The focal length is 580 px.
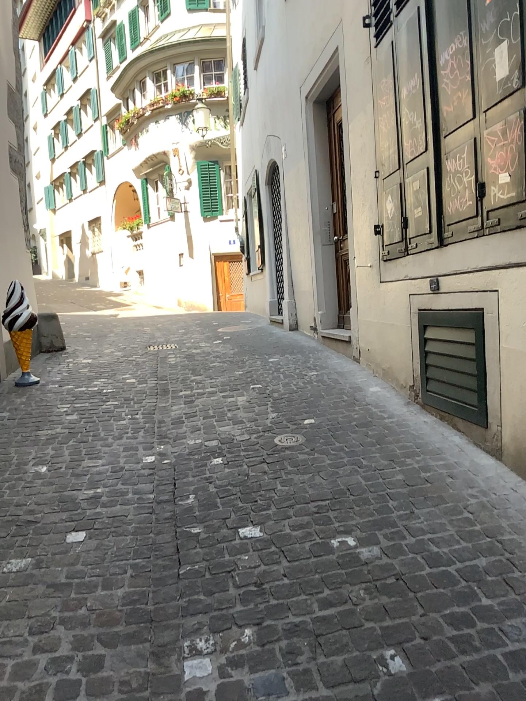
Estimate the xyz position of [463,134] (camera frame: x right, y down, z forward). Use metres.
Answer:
(1.03, -1.11, 3.02)

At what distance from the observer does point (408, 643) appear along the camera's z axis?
1.80 m

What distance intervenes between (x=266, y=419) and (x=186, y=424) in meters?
0.55

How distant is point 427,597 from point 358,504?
2.32 feet

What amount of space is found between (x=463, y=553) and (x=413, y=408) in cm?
187

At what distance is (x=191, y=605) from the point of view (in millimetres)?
2090

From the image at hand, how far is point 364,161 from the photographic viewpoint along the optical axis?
15.8ft

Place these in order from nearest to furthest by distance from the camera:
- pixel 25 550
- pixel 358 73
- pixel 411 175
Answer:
1. pixel 25 550
2. pixel 411 175
3. pixel 358 73

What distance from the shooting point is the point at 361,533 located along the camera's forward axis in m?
2.44

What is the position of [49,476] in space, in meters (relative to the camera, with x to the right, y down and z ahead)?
(-1.19, 0.71, 3.25)

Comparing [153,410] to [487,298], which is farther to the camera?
[153,410]

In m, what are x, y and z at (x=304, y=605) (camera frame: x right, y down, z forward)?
(0.14, 0.89, 2.03)

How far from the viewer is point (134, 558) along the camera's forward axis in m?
2.40

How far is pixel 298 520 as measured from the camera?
260 centimetres

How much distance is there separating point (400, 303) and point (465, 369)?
103cm

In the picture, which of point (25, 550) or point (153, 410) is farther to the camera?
point (153, 410)

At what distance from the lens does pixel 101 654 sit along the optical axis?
6.11 feet

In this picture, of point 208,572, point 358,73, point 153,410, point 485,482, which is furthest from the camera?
point 358,73

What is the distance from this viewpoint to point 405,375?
428 cm

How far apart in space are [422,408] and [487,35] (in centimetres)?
226

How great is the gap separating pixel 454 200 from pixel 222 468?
76.8 inches

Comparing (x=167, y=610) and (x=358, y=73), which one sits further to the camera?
(x=358, y=73)

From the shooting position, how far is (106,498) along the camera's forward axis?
2953 mm
